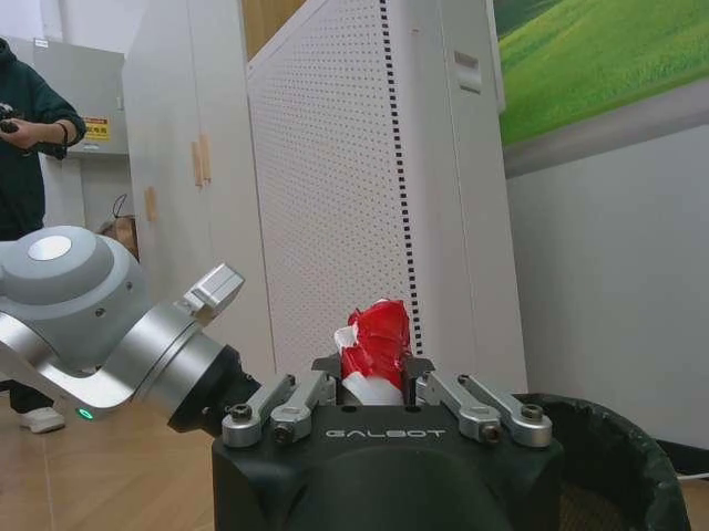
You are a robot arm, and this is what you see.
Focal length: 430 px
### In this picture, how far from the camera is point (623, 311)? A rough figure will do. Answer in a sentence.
It's about 94 centimeters away.

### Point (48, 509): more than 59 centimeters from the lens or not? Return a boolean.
true

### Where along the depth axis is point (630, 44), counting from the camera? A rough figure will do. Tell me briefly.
88 centimeters from the camera.

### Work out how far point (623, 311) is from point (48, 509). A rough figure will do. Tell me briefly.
Roughly 138 centimeters.

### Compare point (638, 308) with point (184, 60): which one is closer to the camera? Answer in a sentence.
The closer one is point (638, 308).

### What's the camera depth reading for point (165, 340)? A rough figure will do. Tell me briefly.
Roughly 29 centimeters.

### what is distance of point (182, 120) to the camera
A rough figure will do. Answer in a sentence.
Point (182, 120) sits about 164 centimeters away.

